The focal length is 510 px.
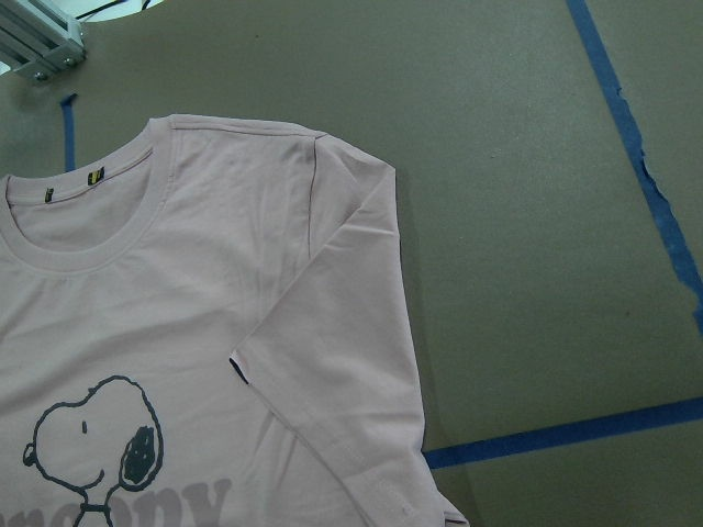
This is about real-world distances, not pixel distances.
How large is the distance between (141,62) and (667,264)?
0.416m

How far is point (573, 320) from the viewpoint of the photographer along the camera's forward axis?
27.5 centimetres

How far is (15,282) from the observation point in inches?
16.15

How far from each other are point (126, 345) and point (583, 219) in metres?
0.312

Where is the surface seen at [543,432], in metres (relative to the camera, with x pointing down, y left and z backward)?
(0.089, -0.100, -0.266)

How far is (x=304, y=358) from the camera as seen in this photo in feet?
1.025

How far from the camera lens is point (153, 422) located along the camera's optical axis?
0.340 m

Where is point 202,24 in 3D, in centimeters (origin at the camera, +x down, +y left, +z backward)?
(-19.5, 12.4, -41.7)

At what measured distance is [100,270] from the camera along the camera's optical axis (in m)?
0.385

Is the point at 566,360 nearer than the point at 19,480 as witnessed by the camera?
Yes

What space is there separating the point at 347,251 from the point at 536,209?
4.56 inches

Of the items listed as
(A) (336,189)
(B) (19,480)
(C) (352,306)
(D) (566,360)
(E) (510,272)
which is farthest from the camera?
(B) (19,480)

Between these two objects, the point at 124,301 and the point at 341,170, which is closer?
the point at 341,170

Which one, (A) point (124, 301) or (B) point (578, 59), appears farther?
(A) point (124, 301)

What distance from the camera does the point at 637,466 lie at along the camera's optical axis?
0.818 feet

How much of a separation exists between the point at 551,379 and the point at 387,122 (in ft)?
0.625

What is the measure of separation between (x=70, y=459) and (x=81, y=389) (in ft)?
0.157

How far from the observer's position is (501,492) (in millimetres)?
266

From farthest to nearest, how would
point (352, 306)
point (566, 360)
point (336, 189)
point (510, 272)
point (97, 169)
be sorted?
point (97, 169) → point (336, 189) → point (352, 306) → point (510, 272) → point (566, 360)

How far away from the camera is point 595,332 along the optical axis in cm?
27.0

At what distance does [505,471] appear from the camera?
0.877 feet

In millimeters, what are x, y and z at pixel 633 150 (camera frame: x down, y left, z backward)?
(-63, -158, -286)

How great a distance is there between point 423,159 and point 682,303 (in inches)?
6.50
